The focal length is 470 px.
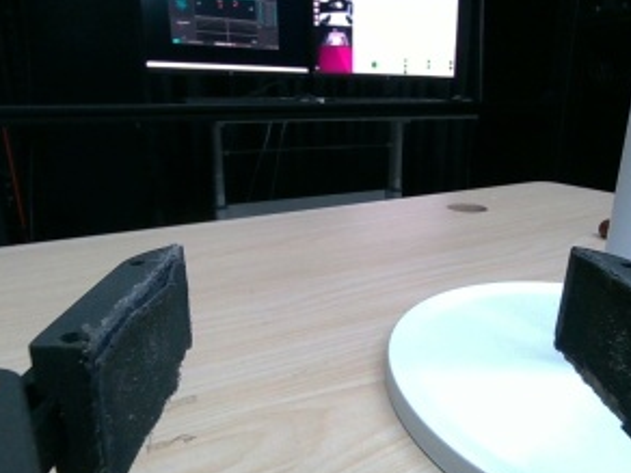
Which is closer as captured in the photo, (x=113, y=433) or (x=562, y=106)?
(x=113, y=433)

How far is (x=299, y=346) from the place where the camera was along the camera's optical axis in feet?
0.888

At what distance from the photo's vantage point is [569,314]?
9.7cm

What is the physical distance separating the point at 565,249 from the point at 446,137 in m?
1.311

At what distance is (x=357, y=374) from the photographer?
24.3 centimetres

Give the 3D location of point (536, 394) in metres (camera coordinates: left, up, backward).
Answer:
(-0.099, -0.071, -0.205)

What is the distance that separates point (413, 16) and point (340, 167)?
51.5cm

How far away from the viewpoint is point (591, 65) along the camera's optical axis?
121.4cm

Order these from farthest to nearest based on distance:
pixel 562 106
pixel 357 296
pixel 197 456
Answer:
pixel 562 106
pixel 357 296
pixel 197 456

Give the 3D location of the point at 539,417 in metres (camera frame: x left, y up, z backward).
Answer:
(-0.093, -0.075, -0.189)

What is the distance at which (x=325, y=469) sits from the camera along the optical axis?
183mm

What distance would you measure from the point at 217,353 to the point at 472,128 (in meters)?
1.603

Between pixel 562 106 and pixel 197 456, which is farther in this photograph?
pixel 562 106

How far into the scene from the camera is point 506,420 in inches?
7.40

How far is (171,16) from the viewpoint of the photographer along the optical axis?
119.0 cm

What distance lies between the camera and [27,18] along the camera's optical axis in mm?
1144

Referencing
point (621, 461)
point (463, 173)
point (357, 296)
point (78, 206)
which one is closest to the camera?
point (621, 461)

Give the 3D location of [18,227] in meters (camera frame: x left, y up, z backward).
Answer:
(0.778, 0.022, -1.253)

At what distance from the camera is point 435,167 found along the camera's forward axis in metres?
1.684

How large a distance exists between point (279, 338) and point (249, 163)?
3.969 feet

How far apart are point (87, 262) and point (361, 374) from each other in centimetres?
27.9

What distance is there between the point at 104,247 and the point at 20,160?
1.051 metres

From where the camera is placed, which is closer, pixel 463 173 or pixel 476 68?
pixel 476 68
